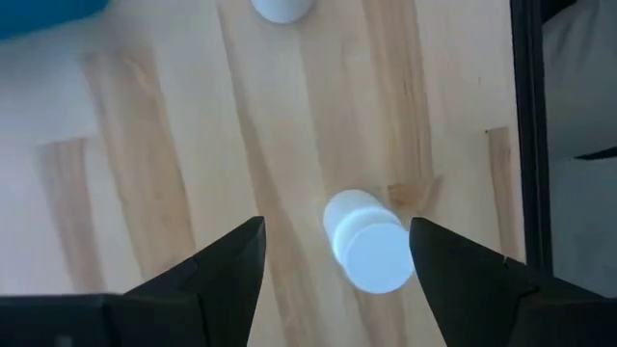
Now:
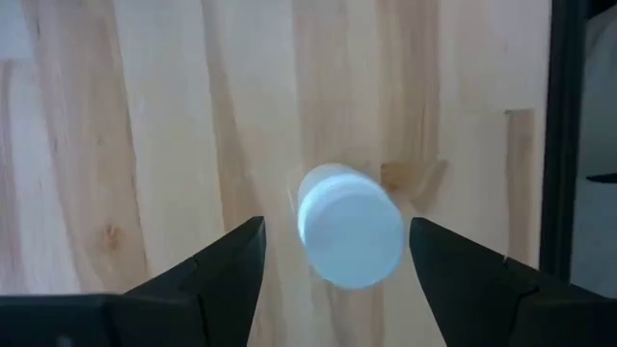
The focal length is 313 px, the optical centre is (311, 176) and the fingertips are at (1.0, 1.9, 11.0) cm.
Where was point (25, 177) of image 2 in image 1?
[103, 231]
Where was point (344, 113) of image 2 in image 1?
[353, 148]
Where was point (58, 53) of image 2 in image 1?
[119, 127]
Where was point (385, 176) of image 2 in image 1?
[392, 195]
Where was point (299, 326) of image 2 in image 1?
[335, 326]
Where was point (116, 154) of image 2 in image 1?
[173, 204]
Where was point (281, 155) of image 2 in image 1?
[307, 188]
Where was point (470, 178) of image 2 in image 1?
[462, 189]
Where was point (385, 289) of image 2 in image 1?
[402, 290]
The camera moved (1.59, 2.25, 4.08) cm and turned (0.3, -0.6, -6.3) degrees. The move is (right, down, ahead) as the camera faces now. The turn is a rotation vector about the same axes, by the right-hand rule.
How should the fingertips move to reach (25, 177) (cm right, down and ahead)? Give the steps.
In image 1: (103, 231)
Lens distortion: small
Corrected for the turn = (103, 231) rotated by (-0.3, 0.6, 6.3) degrees = (103, 209)
Disparity in x = 103 - 25 = 78 px
Pixels from centre = 103 - 311 = -208 px
Depth = (focal length * move right - pixels from centre * move ahead) / disparity = (313 * 1.59 - (-208) * 4.08) / 78 = (497.67 - (-848.64)) / 78 = 1346.31 / 78 = 17.3 cm
Right of the camera ≈ -16.0 cm
Down from the camera ≈ 0.1 cm
Offset = (right, down, depth) - fingertips = (-16.0, 0.1, 17.3) - (1.0, 1.9, 11.0) = (-17.0, -1.8, 6.3) cm
Between the fingers? no
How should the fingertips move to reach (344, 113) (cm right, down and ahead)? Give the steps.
In image 1: (353, 148)
Lens distortion: small
Corrected for the turn = (353, 148) rotated by (-0.3, 0.6, 6.3) degrees = (359, 155)
Disparity in y = 155 - 113 = 42 px
Pixels from centre = 155 - 176 = -21 px
Depth = (focal length * move down - pixels from centre * move ahead) / disparity = (313 * 2.25 - (-21) * 4.08) / 42 = (704.25 - (-85.68)) / 42 = 789.93 / 42 = 18.8 cm
Right of the camera = (x - centre x) * depth / focal length = (344 - 311) * 18.8 / 313 = 2.0 cm
Down from the camera = (y - centre y) * depth / focal length = (113 - 176) * 18.8 / 313 = -3.8 cm
Offset = (right, down, depth) - fingertips = (2.0, -3.8, 18.8) - (1.0, 1.9, 11.0) = (1.0, -5.7, 7.8) cm
Between the fingers? no
